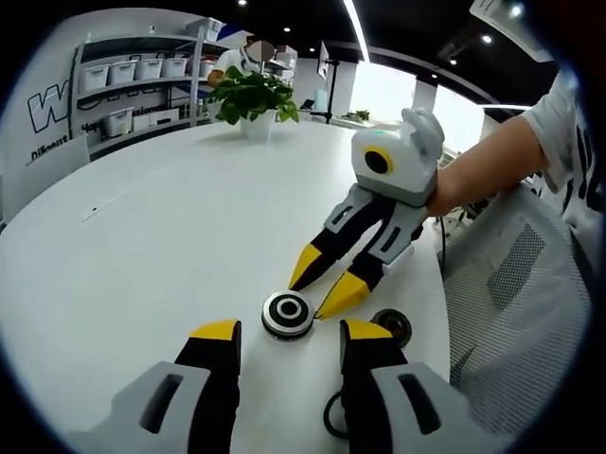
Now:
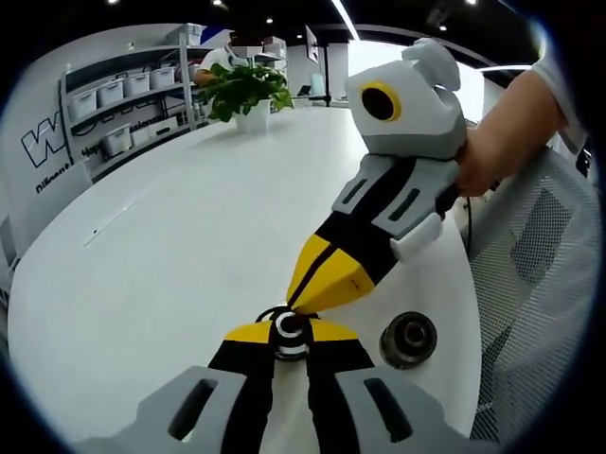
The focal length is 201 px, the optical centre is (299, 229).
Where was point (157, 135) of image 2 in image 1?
[158, 124]
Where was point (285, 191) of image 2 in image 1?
[286, 198]
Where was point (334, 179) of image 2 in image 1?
[329, 193]
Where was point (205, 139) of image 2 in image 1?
[208, 137]
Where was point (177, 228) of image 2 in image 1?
[184, 216]
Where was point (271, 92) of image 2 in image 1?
[280, 103]
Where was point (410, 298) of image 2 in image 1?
[389, 298]
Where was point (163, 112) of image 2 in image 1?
[167, 101]
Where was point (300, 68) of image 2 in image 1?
[307, 81]
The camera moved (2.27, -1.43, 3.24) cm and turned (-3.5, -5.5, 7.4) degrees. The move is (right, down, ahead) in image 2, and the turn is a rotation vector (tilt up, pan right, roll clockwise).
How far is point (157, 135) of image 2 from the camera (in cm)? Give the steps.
Match in image 1: (158, 124)
Lens distortion: too large to triangulate
Depth by eye ≈ 168.6 cm
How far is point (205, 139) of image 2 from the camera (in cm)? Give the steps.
Match in image 1: (208, 137)
Lens distortion: too large to triangulate
Depth by eye ≈ 70.0 cm
